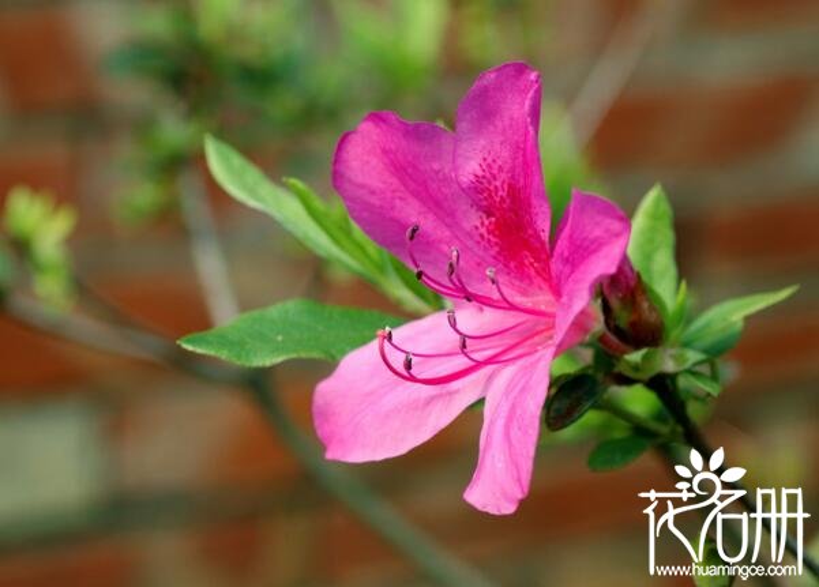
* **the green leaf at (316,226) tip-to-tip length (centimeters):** 4
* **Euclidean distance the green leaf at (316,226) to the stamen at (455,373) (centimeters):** 3
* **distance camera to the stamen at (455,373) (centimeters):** 29
